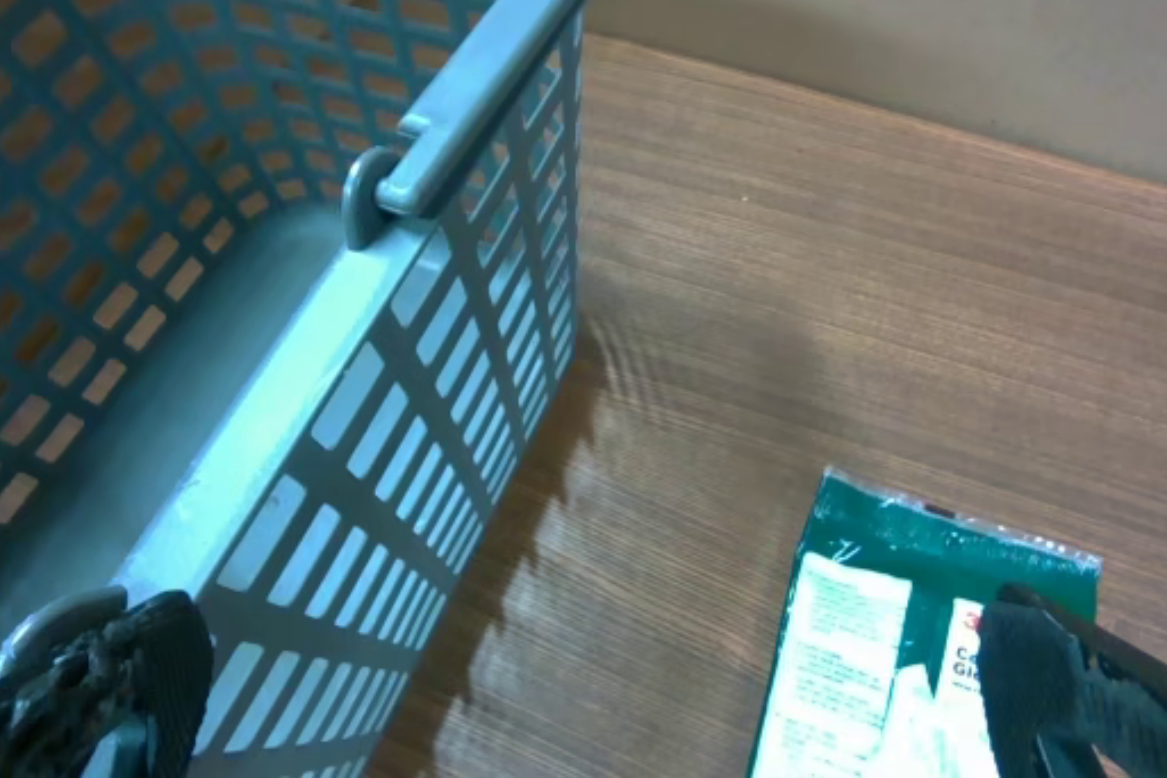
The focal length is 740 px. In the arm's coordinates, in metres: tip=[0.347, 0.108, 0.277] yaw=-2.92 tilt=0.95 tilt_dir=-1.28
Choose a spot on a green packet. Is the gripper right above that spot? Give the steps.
Green packet: pixel (904, 565)
Going straight down, the gripper lands at: (651, 730)
Error right in the image ≈ 0.125 m
Error up in the image ≈ 0.072 m
Image right, in the arm's axes = (cos(yaw), sin(yaw)) = (cos(-2.92), sin(-2.92)) = (-0.976, -0.220)
Image up, in the arm's axes = (-sin(yaw), cos(yaw)) = (0.220, -0.976)
Move = error right × image right + error up × image up = 0.125 × (-0.976, -0.220) + 0.072 × (0.220, -0.976) = (-0.106, -0.098) m
New position = tip + move = (0.347, 0.108) + (-0.106, -0.098) = (0.241, 0.010) m
Distance to move = √((-0.106)² + (-0.098)²) = 0.144 m
Lined up (within 0.02 m)? 0.144 ≥ 0.02, so no
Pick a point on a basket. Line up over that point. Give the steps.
Basket: pixel (221, 344)
Going straight down, the gripper lands at: (651, 730)
Error right in the image ≈ -0.247 m
Error up in the image ≈ 0.202 m
Image right, in the arm's axes = (cos(yaw), sin(yaw)) = (cos(-2.92), sin(-2.92)) = (-0.976, -0.220)
Image up, in the arm's axes = (-sin(yaw), cos(yaw)) = (0.220, -0.976)
Move = error right × image right + error up × image up = -0.247 × (-0.976, -0.220) + 0.202 × (0.220, -0.976) = (0.286, -0.143) m
New position = tip + move = (0.347, 0.108) + (0.286, -0.143) = (0.633, -0.035) m
Distance to move = √(0.286² + (-0.143)²) = 0.320 m
Lined up to begin with (within 0.02 m)? 0.320 ≥ 0.02, so no
